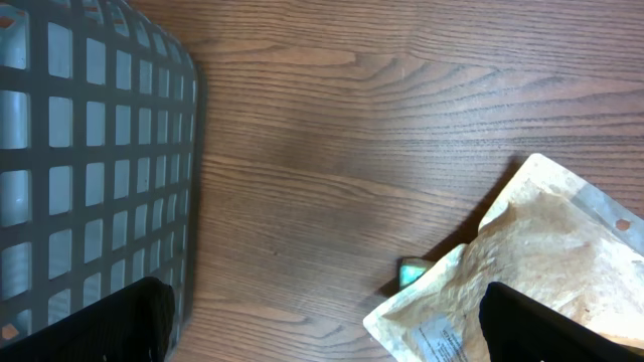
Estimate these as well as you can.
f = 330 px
Query: Find the depth of point 397,87.
Result: Close to 31.5cm.
Query: Find the depth of point 627,314.
Result: Close to 21.3cm.
Query: Find the depth of point 151,209.
Result: Close to 26.0cm.
